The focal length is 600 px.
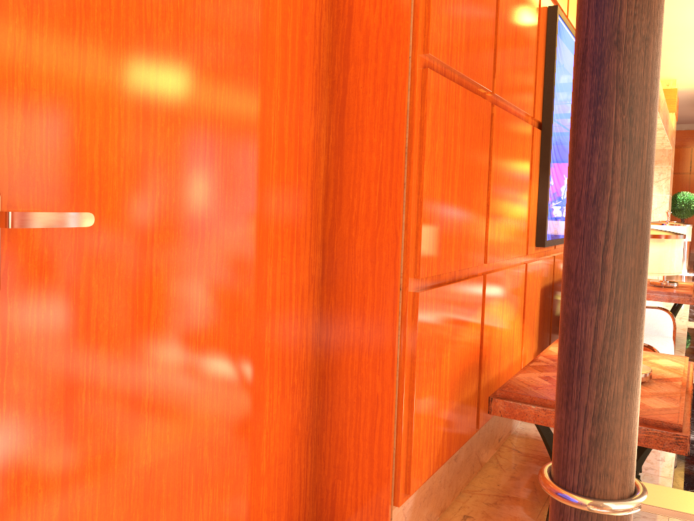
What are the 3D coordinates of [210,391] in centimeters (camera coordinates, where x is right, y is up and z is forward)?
(-41, -46, 179)

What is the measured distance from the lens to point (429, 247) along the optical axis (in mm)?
2225

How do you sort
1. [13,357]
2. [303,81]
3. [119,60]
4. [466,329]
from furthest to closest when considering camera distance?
[466,329] > [303,81] > [119,60] > [13,357]

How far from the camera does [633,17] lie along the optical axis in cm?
21

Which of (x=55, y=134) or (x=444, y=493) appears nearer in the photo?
(x=55, y=134)

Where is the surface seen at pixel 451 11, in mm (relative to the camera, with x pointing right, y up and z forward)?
(398, 856, 2284)

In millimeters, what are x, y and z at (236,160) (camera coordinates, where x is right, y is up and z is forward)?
(-338, 232, 1831)

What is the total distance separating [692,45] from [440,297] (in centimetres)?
991

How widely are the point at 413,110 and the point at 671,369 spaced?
1.91 meters

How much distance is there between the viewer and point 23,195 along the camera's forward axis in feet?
4.14

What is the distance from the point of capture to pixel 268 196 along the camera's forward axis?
198 cm

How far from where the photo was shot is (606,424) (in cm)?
22

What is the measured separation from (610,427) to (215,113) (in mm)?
1652

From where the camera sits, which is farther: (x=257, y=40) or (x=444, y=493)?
(x=444, y=493)

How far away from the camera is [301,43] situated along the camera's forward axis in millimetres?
2092

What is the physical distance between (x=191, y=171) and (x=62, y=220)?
492mm

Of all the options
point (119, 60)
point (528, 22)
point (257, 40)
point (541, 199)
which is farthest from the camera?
point (541, 199)

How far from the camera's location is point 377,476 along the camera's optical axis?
2.19 meters

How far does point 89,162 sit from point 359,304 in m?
1.12

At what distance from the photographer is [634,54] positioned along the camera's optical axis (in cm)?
21

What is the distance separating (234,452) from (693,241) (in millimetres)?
19731

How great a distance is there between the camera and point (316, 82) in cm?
219

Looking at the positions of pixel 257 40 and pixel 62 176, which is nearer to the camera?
pixel 62 176
